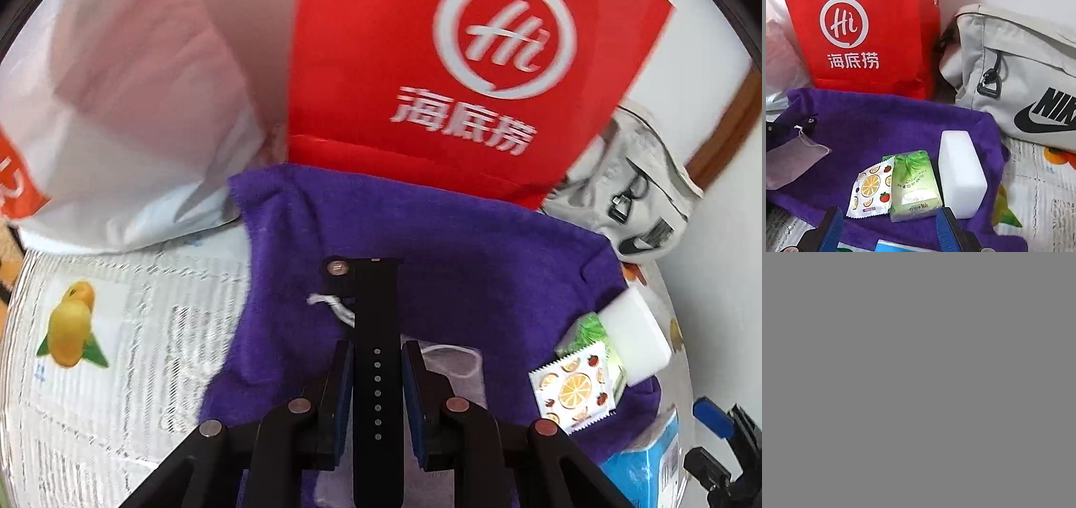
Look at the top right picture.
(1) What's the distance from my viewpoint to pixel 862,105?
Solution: 33.5 cm
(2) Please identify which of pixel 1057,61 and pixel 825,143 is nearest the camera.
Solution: pixel 1057,61
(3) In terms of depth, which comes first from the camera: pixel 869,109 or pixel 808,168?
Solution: pixel 808,168
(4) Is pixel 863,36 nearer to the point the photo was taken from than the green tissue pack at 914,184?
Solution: no
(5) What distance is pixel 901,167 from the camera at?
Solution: 23.3 cm
